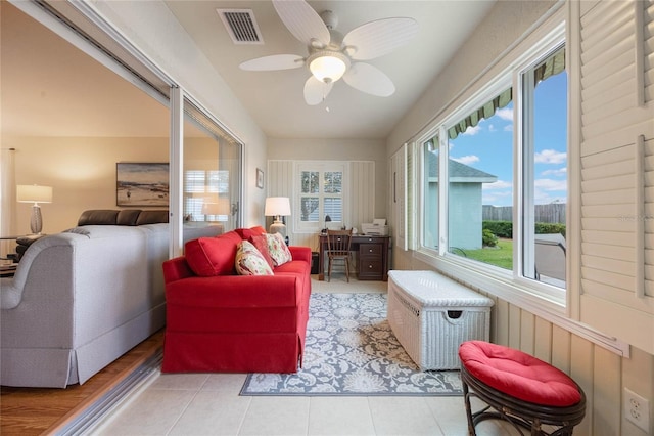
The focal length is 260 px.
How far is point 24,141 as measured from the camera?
14.6 feet

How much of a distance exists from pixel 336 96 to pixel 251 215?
2065 mm

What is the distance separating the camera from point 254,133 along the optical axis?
13.4 feet

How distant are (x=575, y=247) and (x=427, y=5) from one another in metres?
1.70

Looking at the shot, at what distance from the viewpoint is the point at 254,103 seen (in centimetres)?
339

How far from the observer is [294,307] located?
1723 millimetres

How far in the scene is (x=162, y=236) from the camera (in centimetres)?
233

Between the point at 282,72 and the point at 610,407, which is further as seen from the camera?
the point at 282,72

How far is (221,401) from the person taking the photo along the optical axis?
1479 mm

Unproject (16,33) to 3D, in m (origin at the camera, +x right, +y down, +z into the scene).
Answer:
(-2.33, -1.38, 1.98)

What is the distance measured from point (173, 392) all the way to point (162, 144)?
13.9 feet

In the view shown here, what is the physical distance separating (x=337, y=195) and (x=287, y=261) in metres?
2.25

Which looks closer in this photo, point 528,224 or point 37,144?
point 528,224

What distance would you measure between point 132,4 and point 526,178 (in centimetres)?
255

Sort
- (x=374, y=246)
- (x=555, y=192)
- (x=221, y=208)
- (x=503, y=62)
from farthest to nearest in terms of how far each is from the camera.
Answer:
(x=374, y=246)
(x=221, y=208)
(x=503, y=62)
(x=555, y=192)

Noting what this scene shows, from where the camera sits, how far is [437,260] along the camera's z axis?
270cm

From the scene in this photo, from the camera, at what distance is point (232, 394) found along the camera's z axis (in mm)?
1540

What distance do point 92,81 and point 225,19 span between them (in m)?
1.89

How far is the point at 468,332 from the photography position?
5.79 ft

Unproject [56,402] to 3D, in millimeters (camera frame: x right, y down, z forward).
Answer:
(-1386, 946, 1354)

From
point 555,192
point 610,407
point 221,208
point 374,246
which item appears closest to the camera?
point 610,407

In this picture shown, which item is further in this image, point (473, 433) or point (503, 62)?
point (503, 62)

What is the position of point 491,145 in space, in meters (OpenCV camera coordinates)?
(1.30, -0.57, 2.09)
